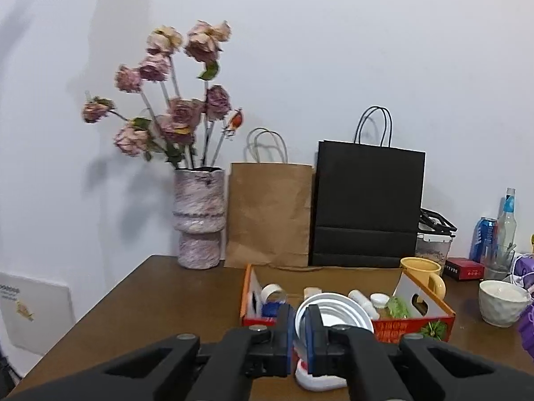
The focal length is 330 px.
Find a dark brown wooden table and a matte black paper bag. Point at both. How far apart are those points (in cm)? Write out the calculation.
Dark brown wooden table: pixel (155, 290), depth ≈ 65.5 cm
Matte black paper bag: pixel (369, 206), depth ≈ 77.9 cm
Offset across the image ≈ 50.9 cm
Depth offset = 77.9 − 65.5 = 12.4 cm
Total distance = √(offset across the image² + depth offset²) = √(50.9² + 12.4²) = 52.4 cm
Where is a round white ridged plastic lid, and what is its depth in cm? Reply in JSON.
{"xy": [333, 313], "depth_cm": 16.2}
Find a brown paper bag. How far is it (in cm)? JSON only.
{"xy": [271, 214], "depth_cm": 81.9}
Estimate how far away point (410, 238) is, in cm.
79.3
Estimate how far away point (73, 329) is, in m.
0.452
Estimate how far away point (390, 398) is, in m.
0.063
